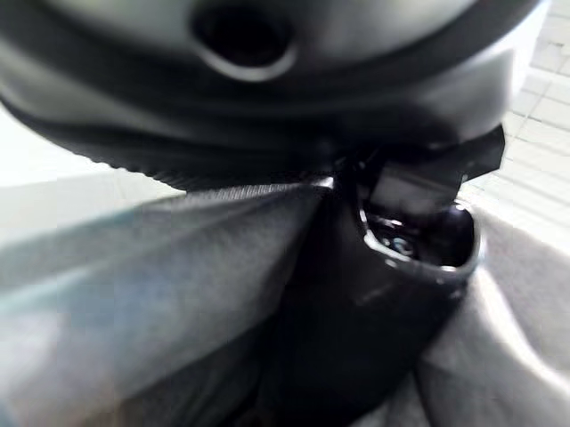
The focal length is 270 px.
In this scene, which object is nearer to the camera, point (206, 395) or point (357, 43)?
point (357, 43)

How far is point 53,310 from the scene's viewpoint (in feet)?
0.16

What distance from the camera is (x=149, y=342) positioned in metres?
0.06

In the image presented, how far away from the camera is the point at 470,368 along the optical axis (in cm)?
5.8

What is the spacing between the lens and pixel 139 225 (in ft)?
0.20

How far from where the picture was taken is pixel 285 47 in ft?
0.15

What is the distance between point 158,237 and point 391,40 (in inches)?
2.34

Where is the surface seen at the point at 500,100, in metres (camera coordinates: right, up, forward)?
(0.043, 0.026, 0.058)

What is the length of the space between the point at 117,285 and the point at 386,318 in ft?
0.19

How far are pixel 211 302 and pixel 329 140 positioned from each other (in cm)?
4.6

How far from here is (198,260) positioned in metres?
0.06

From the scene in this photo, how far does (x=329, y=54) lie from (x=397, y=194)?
0.112ft

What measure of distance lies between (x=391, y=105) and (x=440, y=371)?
0.06 m

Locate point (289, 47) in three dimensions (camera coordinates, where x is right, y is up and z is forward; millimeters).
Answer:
(-2, 30, 47)

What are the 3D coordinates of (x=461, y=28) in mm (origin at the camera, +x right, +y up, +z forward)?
(26, 32, 44)

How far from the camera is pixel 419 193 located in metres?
0.07

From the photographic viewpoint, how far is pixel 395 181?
63mm

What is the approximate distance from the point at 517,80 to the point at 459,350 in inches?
2.33

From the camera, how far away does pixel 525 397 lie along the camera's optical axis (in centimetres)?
5.1
